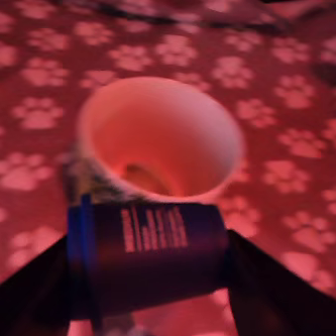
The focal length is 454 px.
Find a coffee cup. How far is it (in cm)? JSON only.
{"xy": [159, 138], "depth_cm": 27.4}
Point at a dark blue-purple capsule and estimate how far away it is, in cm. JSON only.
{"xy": [147, 254], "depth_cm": 11.0}
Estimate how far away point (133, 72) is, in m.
0.370
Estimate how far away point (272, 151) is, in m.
0.341
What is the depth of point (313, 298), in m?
0.087
